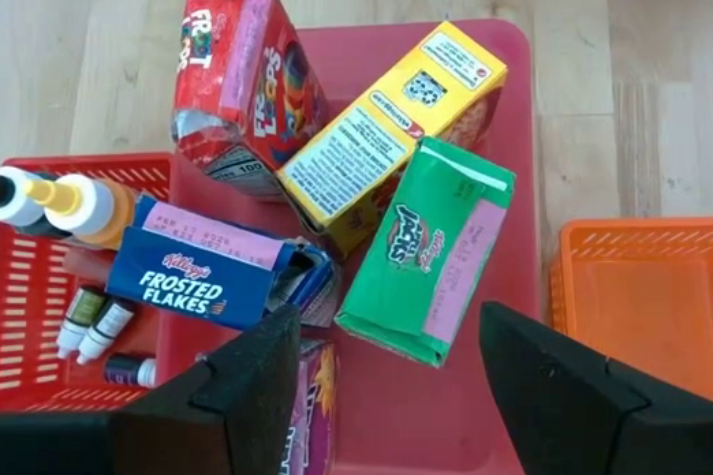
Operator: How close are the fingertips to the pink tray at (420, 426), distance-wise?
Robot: 17.9 centimeters
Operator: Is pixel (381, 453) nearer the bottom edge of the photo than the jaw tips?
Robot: yes
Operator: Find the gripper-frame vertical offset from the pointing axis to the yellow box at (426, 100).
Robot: 4.6 centimeters up
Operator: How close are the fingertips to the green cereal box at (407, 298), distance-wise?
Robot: 4.7 centimeters
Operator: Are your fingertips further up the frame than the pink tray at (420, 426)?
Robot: yes
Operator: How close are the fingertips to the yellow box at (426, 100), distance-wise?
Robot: 13.8 centimeters
